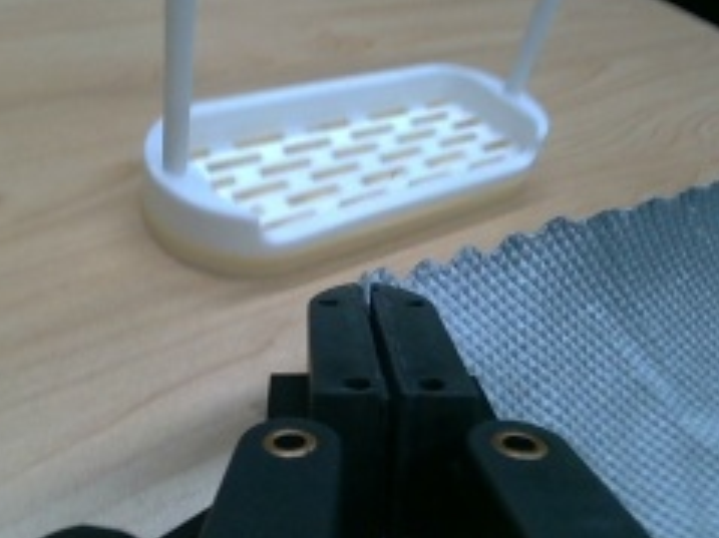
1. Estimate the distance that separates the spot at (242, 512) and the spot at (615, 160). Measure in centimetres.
30.4 centimetres.
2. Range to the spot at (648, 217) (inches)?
7.4 inches.
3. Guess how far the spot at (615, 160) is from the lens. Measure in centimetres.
32.3 centimetres.
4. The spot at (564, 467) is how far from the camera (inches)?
2.6 inches.
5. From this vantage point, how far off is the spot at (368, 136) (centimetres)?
26.2 centimetres.
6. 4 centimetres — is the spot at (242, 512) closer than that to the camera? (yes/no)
No.
